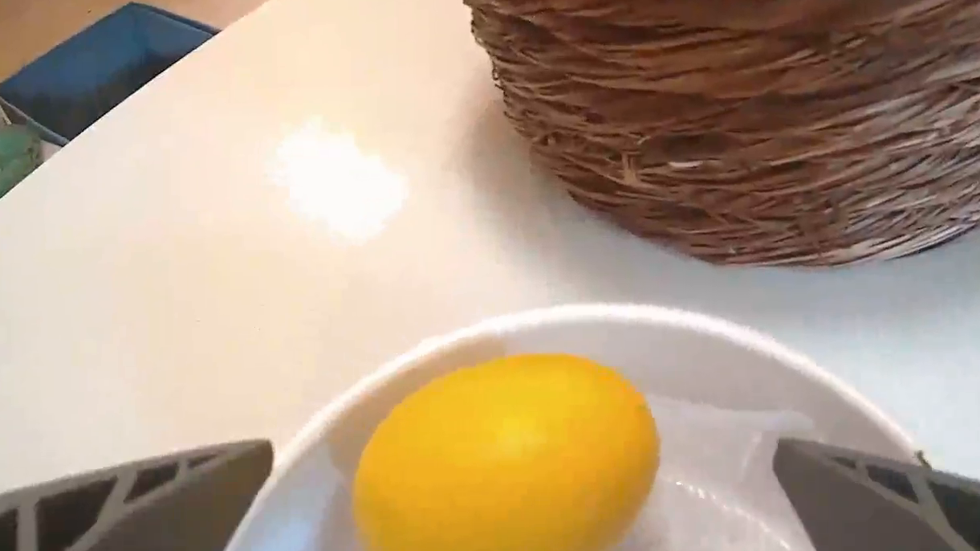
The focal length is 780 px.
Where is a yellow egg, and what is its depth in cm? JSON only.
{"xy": [502, 478], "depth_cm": 11.8}
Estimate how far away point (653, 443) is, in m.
0.13
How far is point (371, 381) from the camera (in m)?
0.15
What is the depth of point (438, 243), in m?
0.25
